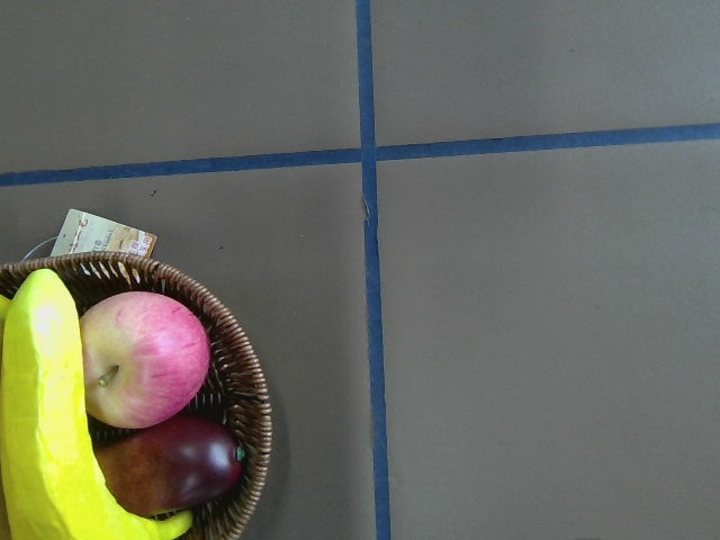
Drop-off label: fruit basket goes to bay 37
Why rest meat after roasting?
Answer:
Resting helps the meat keep its juices when it is cut.
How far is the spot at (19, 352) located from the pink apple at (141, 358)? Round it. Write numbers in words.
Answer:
Six centimetres
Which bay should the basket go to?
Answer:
Bay 37
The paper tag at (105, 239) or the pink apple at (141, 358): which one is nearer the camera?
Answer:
The pink apple
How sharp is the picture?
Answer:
It is reasonably clear, though a little grainy.
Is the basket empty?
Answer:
No, it has several fruit-like items in it.
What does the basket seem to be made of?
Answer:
Woven wicker
